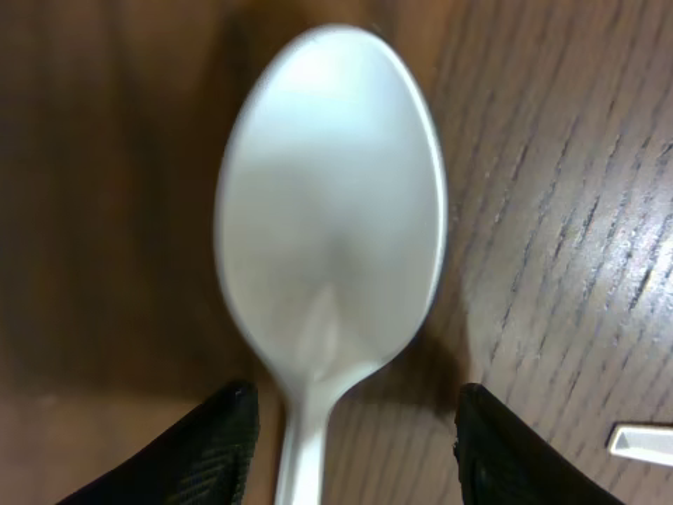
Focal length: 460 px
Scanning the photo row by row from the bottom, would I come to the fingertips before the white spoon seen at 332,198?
Yes.
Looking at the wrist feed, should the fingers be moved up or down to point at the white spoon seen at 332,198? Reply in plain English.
In the picture, up.
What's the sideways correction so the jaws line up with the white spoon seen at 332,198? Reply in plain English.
Estimate: 0.4 cm to the left.
